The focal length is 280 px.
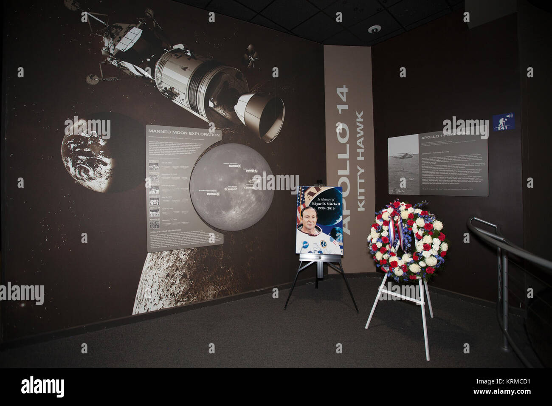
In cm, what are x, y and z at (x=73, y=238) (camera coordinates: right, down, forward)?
(-208, 37, 283)

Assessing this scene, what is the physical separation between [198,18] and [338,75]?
2221mm

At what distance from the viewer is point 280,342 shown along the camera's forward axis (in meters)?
2.67

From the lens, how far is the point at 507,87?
3.14m

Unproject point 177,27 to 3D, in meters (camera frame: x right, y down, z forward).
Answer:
(-1.16, -2.08, 3.26)

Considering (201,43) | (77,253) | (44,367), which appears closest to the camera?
(44,367)

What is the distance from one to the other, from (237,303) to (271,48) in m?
3.54

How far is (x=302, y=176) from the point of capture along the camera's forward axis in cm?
422

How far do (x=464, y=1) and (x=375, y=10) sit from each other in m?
1.04

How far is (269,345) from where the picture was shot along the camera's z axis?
8.61ft

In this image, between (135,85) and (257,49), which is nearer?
(135,85)

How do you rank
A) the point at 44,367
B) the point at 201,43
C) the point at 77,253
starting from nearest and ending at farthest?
the point at 44,367, the point at 77,253, the point at 201,43

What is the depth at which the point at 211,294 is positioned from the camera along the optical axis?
3.53m

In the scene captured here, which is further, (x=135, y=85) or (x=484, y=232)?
(x=135, y=85)

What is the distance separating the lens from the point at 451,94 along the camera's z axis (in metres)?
3.61

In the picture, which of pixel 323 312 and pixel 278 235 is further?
pixel 278 235

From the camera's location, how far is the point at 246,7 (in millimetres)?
3422

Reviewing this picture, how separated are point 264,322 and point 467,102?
3.66 meters

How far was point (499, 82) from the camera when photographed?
320 centimetres

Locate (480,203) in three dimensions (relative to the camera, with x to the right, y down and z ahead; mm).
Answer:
(2522, 3, 3396)

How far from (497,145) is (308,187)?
2267mm

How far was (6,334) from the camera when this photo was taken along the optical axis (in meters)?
2.59

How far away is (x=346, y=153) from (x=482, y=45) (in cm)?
208
